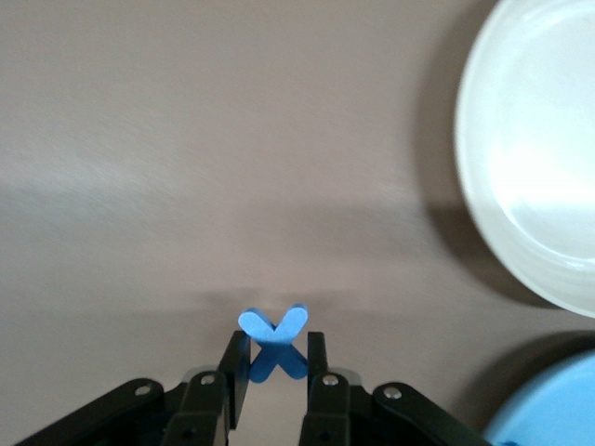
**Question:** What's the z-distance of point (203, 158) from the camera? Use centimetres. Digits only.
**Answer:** 19.5

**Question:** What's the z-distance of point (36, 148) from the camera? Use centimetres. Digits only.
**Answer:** 18.9

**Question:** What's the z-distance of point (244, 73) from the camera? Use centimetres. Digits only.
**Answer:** 19.5

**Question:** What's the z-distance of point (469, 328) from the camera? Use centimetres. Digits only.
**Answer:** 21.2

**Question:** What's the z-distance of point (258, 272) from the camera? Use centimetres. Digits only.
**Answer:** 20.1

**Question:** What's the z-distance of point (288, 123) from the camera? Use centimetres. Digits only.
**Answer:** 19.8

